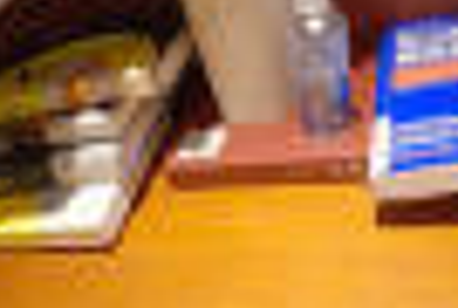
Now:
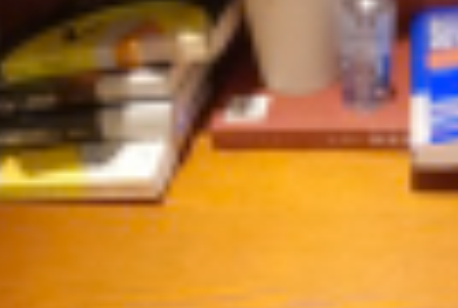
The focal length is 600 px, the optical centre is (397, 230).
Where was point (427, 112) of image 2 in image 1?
[386, 139]
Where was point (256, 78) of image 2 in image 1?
[215, 111]
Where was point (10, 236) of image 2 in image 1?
out of view
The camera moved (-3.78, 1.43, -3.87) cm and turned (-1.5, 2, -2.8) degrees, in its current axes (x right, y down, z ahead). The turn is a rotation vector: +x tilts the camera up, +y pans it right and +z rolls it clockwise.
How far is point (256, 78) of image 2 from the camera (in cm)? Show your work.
Same point in image 1: (215, 111)
Lens distortion: too large to triangulate
Estimated depth ≈ 50.2 cm
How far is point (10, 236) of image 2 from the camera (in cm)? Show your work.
Same point in image 1: out of view, so can't triangulate
Estimated depth ≈ 40.4 cm
